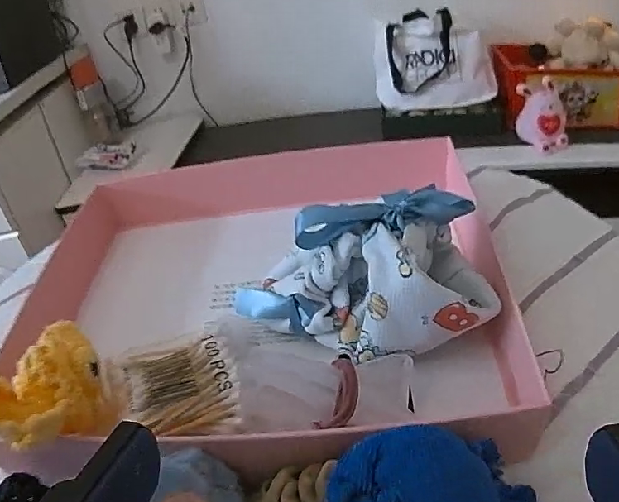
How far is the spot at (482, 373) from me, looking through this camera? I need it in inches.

roughly 10.4 inches

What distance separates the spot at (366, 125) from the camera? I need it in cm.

roughly 138.3 centimetres

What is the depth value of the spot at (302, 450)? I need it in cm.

roughly 20.9 centimetres

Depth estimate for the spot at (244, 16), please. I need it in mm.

roughly 1344 millimetres

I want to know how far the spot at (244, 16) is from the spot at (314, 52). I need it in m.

roughly 0.229 metres

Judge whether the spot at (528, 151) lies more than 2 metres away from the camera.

no

